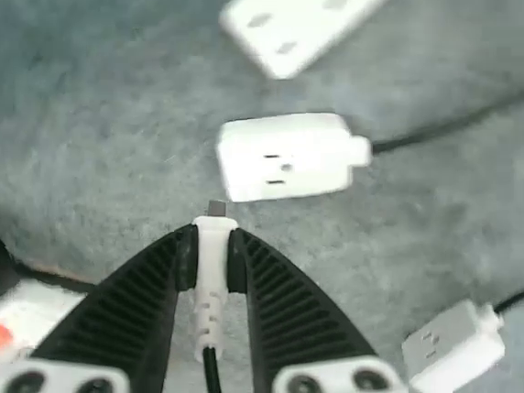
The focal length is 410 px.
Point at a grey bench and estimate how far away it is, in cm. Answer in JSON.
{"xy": [78, 91], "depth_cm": 17.2}
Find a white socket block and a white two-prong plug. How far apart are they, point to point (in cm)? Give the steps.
White socket block: at (287, 158), depth: about 15.8 cm
White two-prong plug: at (212, 266), depth: about 12.8 cm
Offset in the image plane: about 4.4 cm
Depth offset = 15.8 - 12.8 = 3.0 cm
Total distance = sqrt(offset in the image plane^2 + depth offset^2) = sqrt(4.4^2 + 3.0^2) = 5.3 cm
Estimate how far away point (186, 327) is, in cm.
24.7
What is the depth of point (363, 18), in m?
0.15
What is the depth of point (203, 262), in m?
0.13
